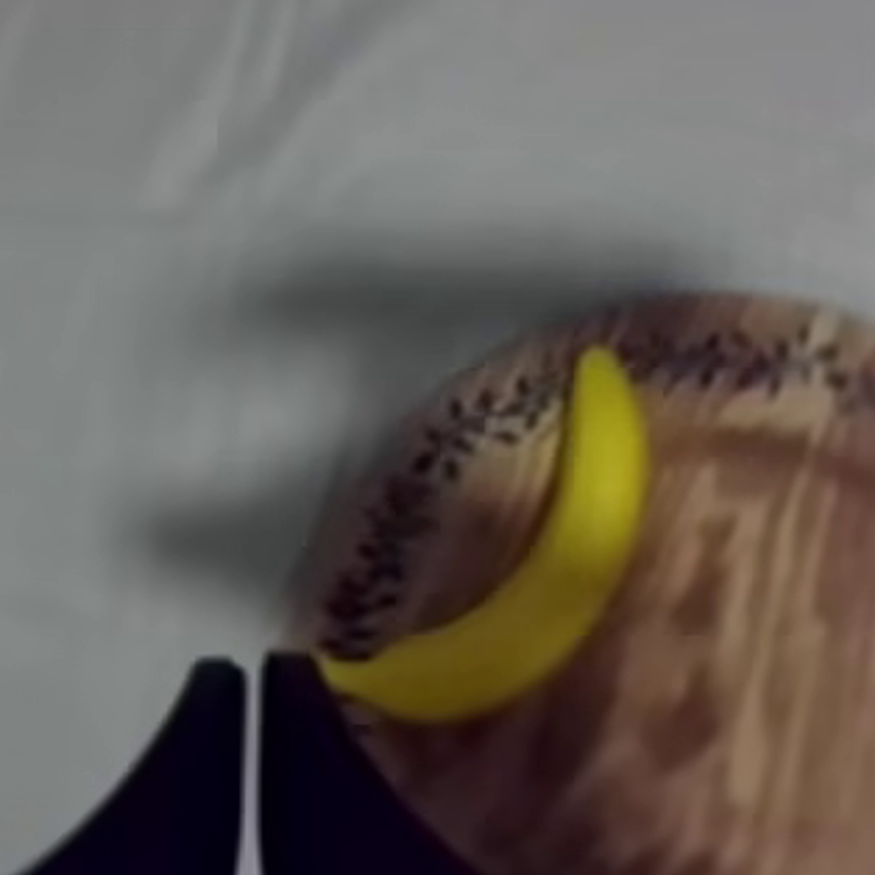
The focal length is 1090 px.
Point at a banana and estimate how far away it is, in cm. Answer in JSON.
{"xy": [522, 578], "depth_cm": 34.0}
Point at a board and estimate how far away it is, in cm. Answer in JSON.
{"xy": [831, 706], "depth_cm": 33.2}
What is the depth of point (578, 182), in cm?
37.9
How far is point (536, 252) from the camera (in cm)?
38.1
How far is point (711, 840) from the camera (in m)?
0.340
